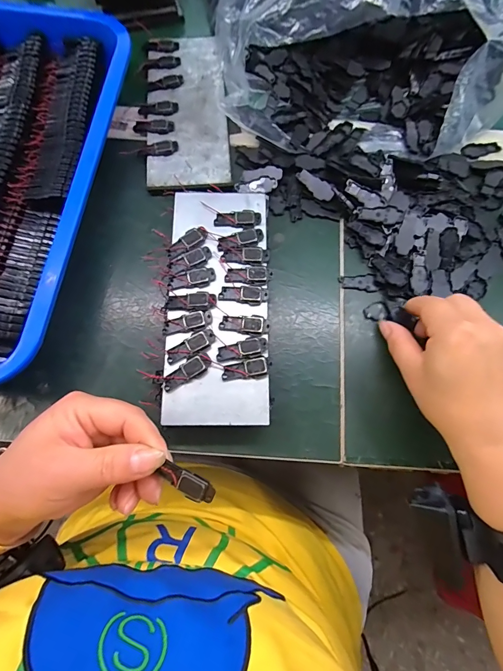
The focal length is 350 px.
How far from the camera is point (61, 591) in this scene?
8.50 inches

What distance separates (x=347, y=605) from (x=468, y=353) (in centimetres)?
33.3

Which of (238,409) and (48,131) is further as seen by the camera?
(48,131)

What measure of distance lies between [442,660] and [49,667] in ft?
3.56

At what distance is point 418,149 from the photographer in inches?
13.70

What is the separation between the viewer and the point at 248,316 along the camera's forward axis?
278mm

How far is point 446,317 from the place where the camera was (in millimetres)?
241

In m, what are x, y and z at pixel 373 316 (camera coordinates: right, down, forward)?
(0.107, -0.017, 0.311)

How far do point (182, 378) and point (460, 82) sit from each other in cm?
37.0

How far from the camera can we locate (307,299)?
1.032ft

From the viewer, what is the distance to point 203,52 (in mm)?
385

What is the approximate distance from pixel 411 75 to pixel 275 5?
18.2 centimetres

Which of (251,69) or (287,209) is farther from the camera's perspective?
(251,69)

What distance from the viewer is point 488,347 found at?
0.735ft

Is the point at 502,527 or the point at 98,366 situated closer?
the point at 502,527

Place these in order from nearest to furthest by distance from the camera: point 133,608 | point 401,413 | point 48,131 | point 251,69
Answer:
1. point 133,608
2. point 401,413
3. point 48,131
4. point 251,69

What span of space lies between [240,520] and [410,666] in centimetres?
91.2

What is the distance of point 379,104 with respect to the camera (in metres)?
0.37

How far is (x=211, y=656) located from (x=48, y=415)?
16.6 centimetres

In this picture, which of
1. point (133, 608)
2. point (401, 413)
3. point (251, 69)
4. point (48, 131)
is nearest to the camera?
point (133, 608)

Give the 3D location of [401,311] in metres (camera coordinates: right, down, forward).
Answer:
(0.131, -0.021, 0.310)

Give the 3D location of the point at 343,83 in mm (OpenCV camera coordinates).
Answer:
(98, -268, 378)

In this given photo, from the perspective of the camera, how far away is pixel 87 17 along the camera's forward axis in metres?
0.34
